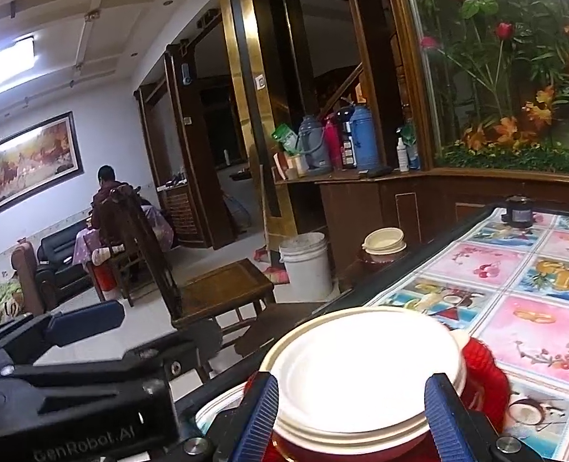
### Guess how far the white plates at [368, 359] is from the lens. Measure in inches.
9.0 inches

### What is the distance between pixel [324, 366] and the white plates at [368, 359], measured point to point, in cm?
3.3 centimeters

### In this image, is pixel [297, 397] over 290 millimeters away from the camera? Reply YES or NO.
NO

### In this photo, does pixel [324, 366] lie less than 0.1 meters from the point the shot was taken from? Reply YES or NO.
NO

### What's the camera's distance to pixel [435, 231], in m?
1.563 meters

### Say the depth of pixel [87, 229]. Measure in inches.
125.4 inches

